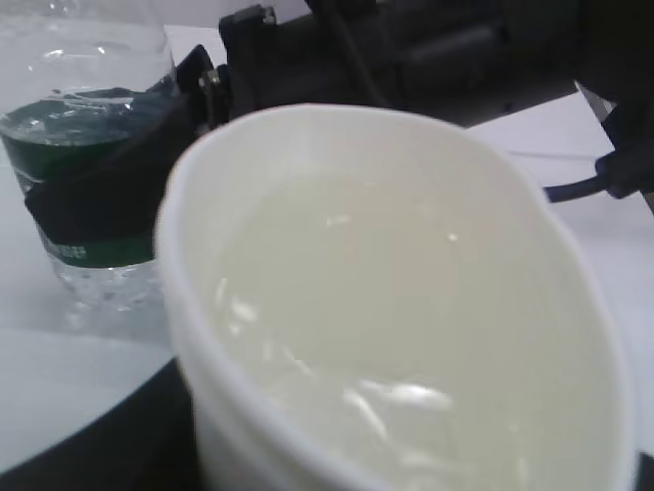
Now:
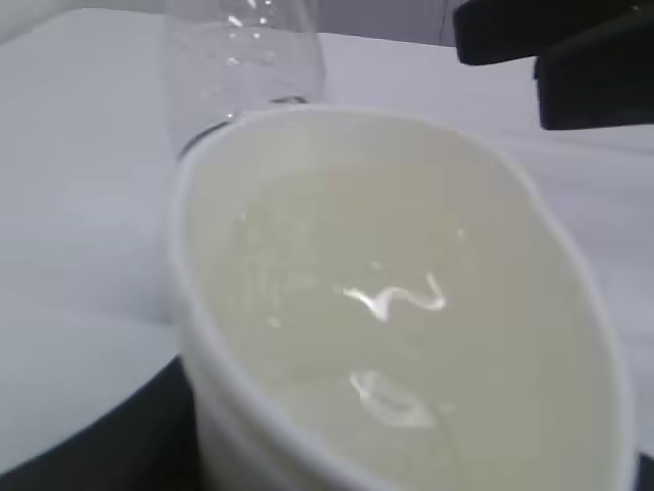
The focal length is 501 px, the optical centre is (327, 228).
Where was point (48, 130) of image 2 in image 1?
out of view
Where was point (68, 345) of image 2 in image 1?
out of view
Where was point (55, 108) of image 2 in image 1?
out of view
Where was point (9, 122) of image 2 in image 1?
out of view
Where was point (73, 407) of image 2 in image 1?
out of view
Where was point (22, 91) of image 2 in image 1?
out of view
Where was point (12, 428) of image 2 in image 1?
out of view
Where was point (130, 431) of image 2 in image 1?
on the gripper
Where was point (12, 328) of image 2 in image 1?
out of view
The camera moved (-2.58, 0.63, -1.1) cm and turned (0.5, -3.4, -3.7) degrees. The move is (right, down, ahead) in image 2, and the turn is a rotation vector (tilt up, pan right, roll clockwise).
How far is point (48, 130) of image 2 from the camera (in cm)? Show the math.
In image 1: out of view, so can't triangulate
Depth ≈ 36.7 cm
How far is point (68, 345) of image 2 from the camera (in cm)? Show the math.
In image 1: out of view, so can't triangulate
Depth ≈ 22.6 cm
